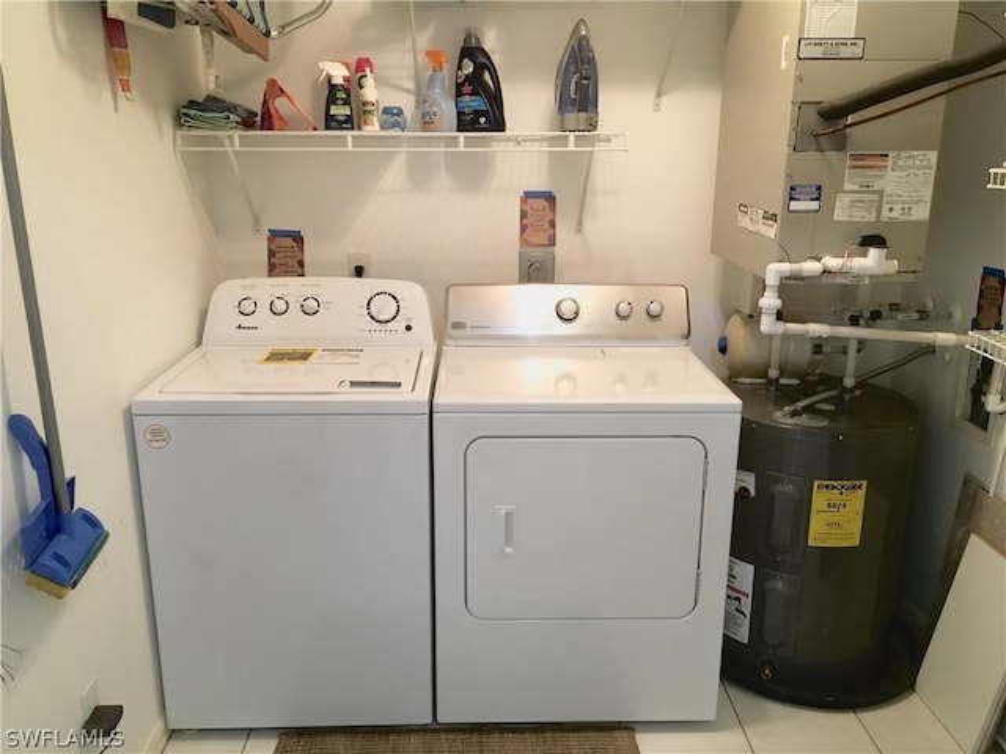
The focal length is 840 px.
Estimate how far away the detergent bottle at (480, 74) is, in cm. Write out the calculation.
Endpoints: (472, 28), (481, 132)
Actual size ≈ 27.8 cm
Size in the image = √((481 - 472)² + (132 - 28)²) = 104 px
Depth = focal length · actual size / size in the image = 840 · 27.8 / 104 = 224.5 cm
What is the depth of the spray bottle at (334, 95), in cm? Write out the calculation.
Endpoints: (334, 61), (340, 131)
Actual size ≈ 18.8 cm
Size in the image = √((340 - 334)² + (131 - 61)²) = 70 px
Depth = focal length · actual size / size in the image = 840 · 18.8 / 70 = 225.6 cm
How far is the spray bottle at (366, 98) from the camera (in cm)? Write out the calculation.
Endpoints: (364, 56), (370, 131)
Actual size ≈ 20.2 cm
Size in the image = √((370 - 364)² + (131 - 56)²) = 75 px
Depth = focal length · actual size / size in the image = 840 · 20.2 / 75 = 226.2 cm
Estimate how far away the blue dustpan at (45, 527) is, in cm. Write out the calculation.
Endpoints: (26, 416), (45, 590)
Actual size ≈ 29.3 cm
Size in the image = √((45 - 26)² + (590 - 416)²) = 175 px
Depth = focal length · actual size / size in the image = 840 · 29.3 / 175 = 140.6 cm
